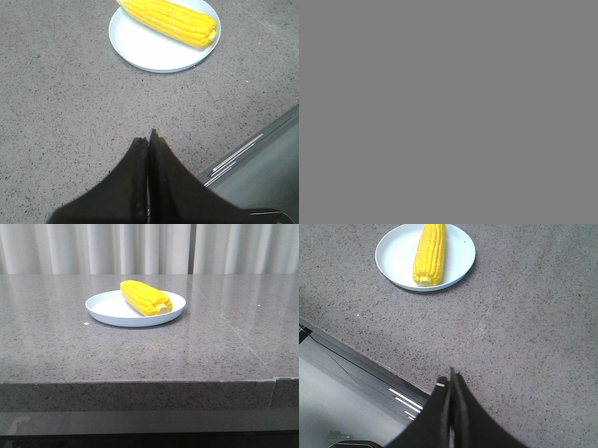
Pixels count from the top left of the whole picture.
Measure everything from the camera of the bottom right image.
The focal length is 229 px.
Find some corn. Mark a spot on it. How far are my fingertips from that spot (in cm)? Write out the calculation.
Where the fingertips would meet: pixel (452, 393), depth ≈ 11.7 cm
Corn: pixel (428, 253), depth ≈ 38.3 cm
Ahead = object depth - fingertip depth = 38.3 - 11.7 = 26.6 cm
Right of the fingertips ≈ -3.3 cm
Down from the fingertips ≈ -16.0 cm
Straight-line distance = sqrt(ahead^2 + right^2 + down^2) = sqrt(26.6^2 + (-3.3)^2 + (-16.0)^2) = 31.2 cm
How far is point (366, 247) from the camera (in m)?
0.46
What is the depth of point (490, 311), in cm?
38.0
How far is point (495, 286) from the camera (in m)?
0.41
